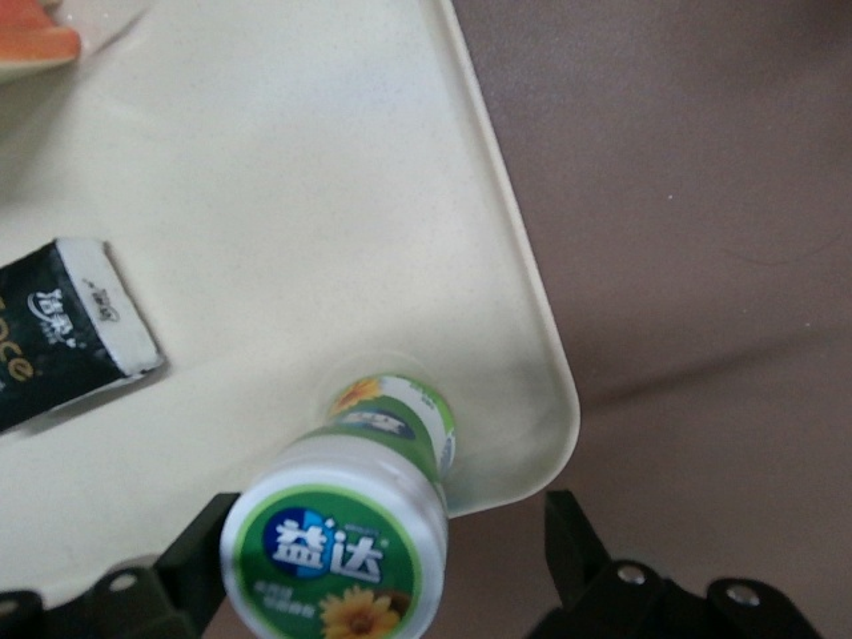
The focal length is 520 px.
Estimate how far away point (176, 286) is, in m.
0.20
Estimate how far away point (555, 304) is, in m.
0.19
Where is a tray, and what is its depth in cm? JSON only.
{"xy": [333, 200], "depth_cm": 18.8}
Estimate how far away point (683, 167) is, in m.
0.17
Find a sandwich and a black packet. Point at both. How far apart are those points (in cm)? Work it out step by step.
Sandwich: pixel (33, 33), depth ~ 17.2 cm
Black packet: pixel (59, 333), depth ~ 17.8 cm
Gap across the image ~ 10.1 cm
Depth gap = 17.8 - 17.2 = 0.6 cm
Distance = sqrt(gap across the image**2 + depth gap**2) = sqrt(10.1**2 + 0.6**2) = 10.1 cm
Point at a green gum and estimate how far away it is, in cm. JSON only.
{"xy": [349, 526], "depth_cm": 11.7}
